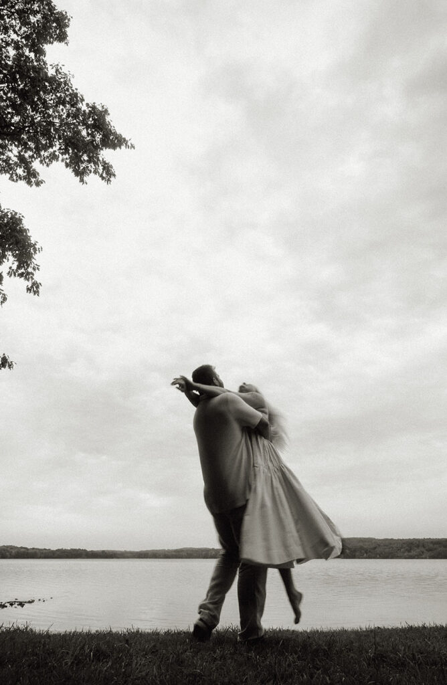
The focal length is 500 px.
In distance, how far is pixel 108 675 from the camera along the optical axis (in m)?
3.62

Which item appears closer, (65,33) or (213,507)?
(213,507)

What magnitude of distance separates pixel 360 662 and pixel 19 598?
47.2ft

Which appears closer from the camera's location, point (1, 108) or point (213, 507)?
point (213, 507)

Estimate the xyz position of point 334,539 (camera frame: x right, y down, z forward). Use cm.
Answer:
(101, 180, 459)

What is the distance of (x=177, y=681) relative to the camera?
3.57m

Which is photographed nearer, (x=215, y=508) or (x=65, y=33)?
(x=215, y=508)

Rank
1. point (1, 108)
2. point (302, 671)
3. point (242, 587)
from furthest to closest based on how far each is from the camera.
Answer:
point (1, 108)
point (242, 587)
point (302, 671)

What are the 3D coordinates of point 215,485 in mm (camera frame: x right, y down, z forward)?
(-75, 1384, 4852)

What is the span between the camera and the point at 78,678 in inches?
139

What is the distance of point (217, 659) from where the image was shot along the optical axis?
421 centimetres

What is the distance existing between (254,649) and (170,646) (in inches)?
30.6

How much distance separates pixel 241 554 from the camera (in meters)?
4.39

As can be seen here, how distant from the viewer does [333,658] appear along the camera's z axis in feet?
13.8

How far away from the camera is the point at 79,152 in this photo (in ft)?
33.6

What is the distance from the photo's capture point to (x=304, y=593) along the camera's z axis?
59.4 ft

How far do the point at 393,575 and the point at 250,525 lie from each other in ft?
108

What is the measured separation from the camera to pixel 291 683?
3539mm

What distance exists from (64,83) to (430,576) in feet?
109

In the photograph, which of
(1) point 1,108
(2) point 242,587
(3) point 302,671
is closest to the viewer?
(3) point 302,671

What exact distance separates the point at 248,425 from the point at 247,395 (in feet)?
1.49

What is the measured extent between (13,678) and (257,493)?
7.82 feet

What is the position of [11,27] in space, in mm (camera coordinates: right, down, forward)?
(-4182, -6210, 9859)
